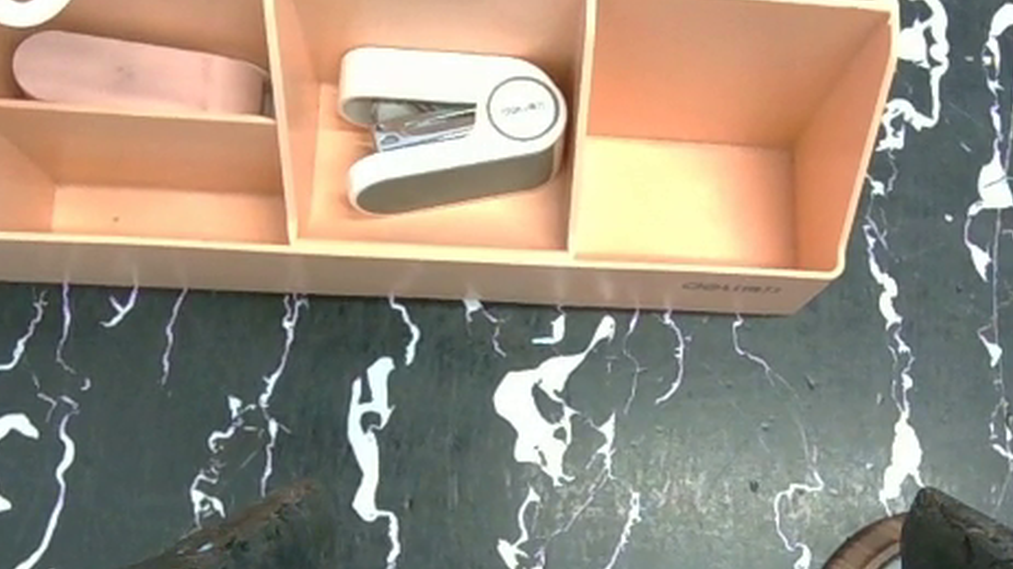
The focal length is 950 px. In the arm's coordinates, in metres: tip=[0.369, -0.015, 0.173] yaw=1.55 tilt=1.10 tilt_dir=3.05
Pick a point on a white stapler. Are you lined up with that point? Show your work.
White stapler: at (464, 112)
Spot straight below the gripper: (550, 555)
Error right in the image: about -0.032 m
Error up in the image: about 0.124 m
Image right, in the arm's axes = (cos(yaw), sin(yaw)) = (cos(1.55), sin(1.55)) = (0.021, 1.000)
Image up, in the arm's axes = (-sin(yaw), cos(yaw)) = (-1.000, 0.021)
Move = error right * image right + error up * image up = -0.032 * (0.021, 1.000) + 0.124 * (-1.000, 0.021) = (-0.125, -0.029) m
Target = tip + move = (0.369, -0.015) + (-0.125, -0.029) = (0.244, -0.044) m
Length of the move = sqrt((-0.125)^2 + (-0.029)^2) = 0.128 m
Lined up (within 0.02 m)? 0.128 >= 0.02, so no
